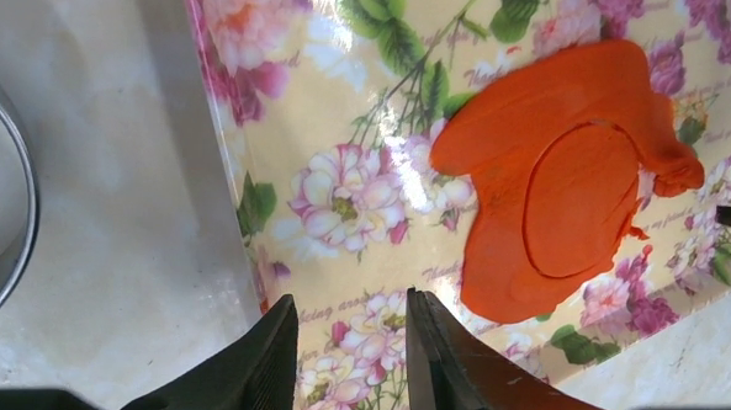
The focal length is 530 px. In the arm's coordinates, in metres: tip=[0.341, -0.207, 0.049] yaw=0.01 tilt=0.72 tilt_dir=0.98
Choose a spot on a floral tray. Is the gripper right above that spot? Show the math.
Floral tray: at (359, 32)
Going straight down, the gripper lands at: (318, 270)
Gap right in the picture: about 0.012 m
Gap up in the picture: about 0.073 m
Picture right, in the arm's axes = (cos(yaw), sin(yaw)) = (cos(0.01), sin(0.01)) = (1.000, 0.010)
Picture up, in the arm's axes = (-sin(yaw), cos(yaw)) = (-0.010, 1.000)
Move = gap right * picture right + gap up * picture up = 0.012 * (1.000, 0.010) + 0.073 * (-0.010, 1.000) = (0.011, 0.073) m
Goal = tip + move = (0.341, -0.207) + (0.011, 0.073) = (0.352, -0.134) m
Length of the move = sqrt(0.011^2 + 0.073^2) = 0.074 m
Lined up (within 0.02 m)? 0.074 >= 0.02, so no
